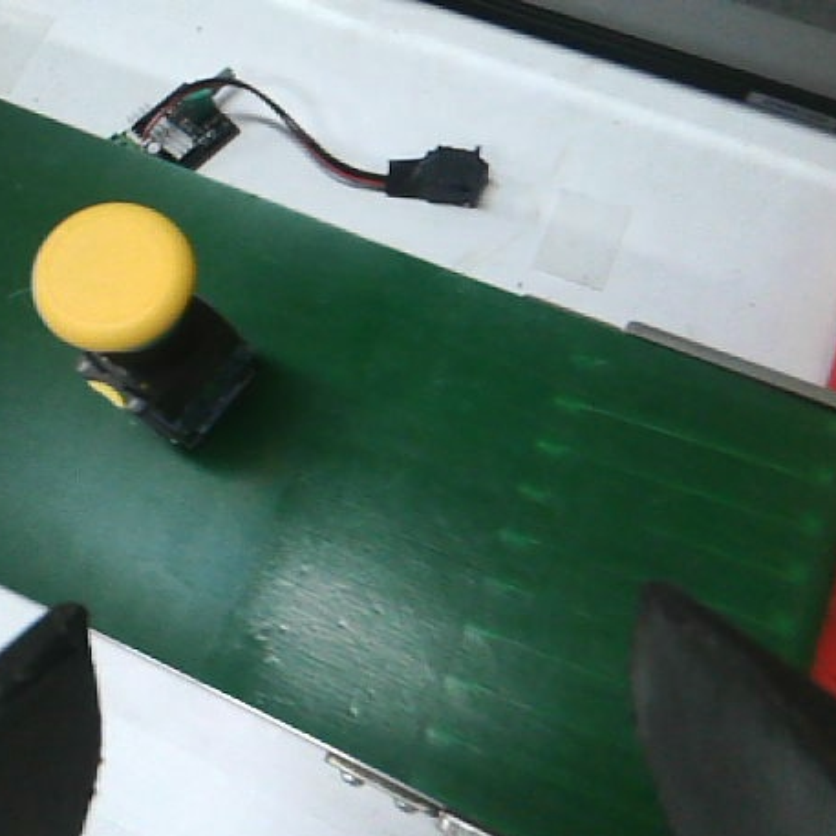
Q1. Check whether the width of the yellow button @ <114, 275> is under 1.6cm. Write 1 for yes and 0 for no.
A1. 0

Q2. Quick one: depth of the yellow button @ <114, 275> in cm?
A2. Depth: 19.9cm.

